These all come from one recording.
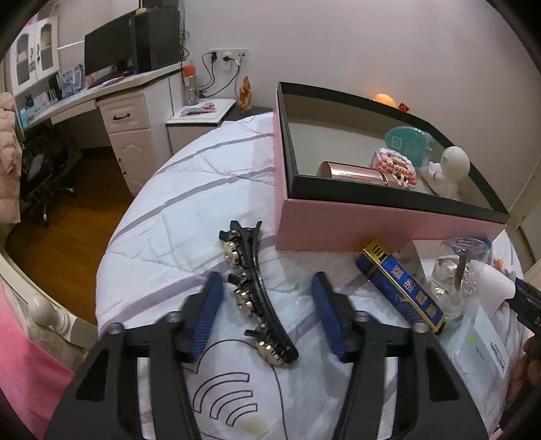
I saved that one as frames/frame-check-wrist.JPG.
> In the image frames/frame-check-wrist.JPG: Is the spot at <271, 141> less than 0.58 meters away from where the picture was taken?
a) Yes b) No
a) Yes
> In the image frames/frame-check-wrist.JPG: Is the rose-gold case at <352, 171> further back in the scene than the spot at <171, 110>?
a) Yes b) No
b) No
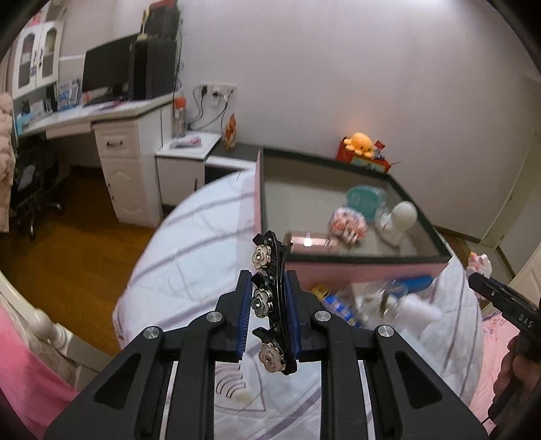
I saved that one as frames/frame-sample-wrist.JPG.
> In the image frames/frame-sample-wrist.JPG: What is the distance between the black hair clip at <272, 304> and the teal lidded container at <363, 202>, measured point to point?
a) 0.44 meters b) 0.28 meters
b) 0.28 meters
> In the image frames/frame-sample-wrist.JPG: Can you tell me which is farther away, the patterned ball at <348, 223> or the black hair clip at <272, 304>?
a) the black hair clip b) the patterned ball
b) the patterned ball
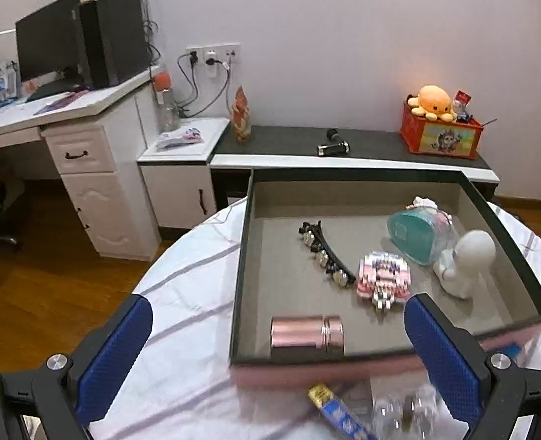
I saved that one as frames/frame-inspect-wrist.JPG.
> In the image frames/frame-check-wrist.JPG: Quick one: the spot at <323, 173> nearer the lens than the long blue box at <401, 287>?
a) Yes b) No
b) No
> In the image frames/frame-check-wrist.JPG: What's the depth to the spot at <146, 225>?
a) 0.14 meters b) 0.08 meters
a) 0.14 meters
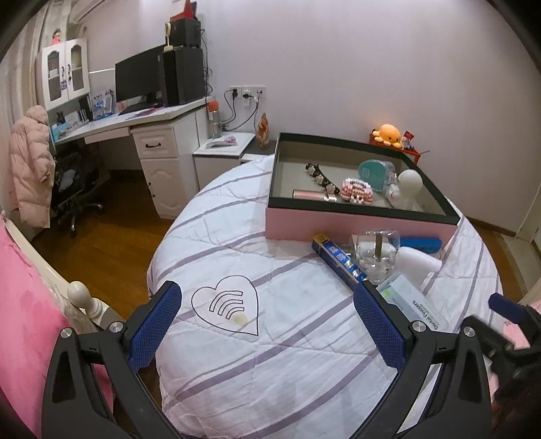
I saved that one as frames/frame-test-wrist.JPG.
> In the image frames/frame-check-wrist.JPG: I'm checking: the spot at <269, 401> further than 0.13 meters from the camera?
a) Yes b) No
b) No
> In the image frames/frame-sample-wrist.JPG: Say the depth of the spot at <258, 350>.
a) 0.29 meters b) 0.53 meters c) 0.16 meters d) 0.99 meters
c) 0.16 meters
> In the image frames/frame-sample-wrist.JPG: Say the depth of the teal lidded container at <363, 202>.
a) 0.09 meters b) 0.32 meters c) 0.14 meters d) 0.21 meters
b) 0.32 meters
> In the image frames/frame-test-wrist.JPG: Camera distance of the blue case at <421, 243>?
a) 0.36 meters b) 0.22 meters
b) 0.22 meters
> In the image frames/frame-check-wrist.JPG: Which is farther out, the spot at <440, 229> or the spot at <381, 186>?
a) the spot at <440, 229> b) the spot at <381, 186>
a) the spot at <440, 229>
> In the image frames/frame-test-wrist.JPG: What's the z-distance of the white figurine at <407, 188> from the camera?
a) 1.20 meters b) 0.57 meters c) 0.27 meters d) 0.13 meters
c) 0.27 meters
